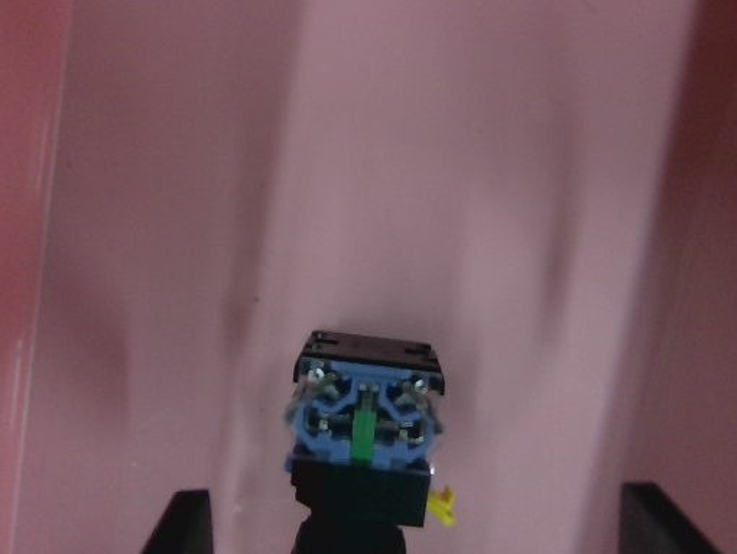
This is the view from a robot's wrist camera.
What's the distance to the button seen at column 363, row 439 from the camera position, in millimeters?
In camera coordinates, the button seen at column 363, row 439 has a depth of 153mm.

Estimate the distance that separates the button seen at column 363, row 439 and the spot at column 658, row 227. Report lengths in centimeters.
Measured in 3D, the distance from the button seen at column 363, row 439 to the spot at column 658, row 227 is 9.4cm.

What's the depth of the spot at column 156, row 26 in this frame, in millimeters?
The distance between the lens and the spot at column 156, row 26 is 165mm.

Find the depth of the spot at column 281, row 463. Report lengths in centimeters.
The spot at column 281, row 463 is at a depth of 18.5cm.

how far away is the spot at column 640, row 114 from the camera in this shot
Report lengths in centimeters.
The spot at column 640, row 114 is at a depth of 17.1cm.

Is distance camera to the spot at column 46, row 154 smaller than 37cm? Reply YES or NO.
YES

